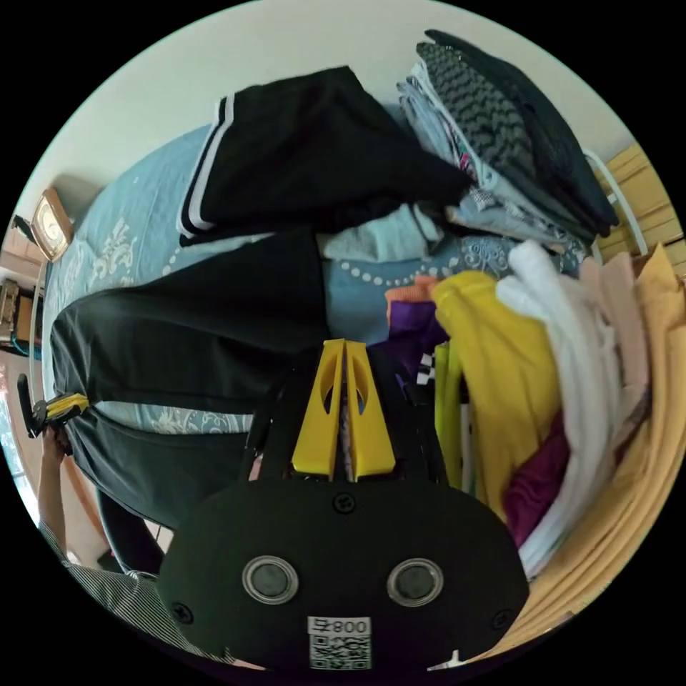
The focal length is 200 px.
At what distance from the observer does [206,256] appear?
0.22m

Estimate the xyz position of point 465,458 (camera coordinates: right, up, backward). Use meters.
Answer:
(0.087, -0.079, -0.117)

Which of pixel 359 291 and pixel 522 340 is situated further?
pixel 359 291

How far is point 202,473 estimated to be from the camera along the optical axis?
0.685ft

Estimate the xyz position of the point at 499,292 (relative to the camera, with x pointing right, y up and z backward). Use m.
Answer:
(0.093, 0.034, -0.098)

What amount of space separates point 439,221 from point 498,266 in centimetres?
13.1

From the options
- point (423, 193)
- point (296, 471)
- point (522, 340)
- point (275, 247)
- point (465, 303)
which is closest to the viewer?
point (296, 471)

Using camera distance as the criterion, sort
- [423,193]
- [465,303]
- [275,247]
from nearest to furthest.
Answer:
[465,303] < [423,193] < [275,247]

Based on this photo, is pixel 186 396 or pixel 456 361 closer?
pixel 456 361

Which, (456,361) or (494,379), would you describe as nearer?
(494,379)

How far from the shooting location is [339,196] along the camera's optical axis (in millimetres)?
157

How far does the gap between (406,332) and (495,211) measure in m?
0.20

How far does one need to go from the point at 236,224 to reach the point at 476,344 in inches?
9.57

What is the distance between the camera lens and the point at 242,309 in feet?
0.72

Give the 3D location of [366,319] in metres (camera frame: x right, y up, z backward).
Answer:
(0.024, 0.033, -0.228)

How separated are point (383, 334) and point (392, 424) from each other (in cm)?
16.3

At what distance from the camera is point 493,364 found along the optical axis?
0.09m

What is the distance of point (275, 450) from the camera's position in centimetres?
6.2

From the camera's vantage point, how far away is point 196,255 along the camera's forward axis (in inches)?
8.89

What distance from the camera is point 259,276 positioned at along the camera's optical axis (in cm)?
21.6

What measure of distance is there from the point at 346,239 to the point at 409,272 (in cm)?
8.7

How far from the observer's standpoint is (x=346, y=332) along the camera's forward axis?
22.7 centimetres

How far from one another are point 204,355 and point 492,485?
0.30 metres
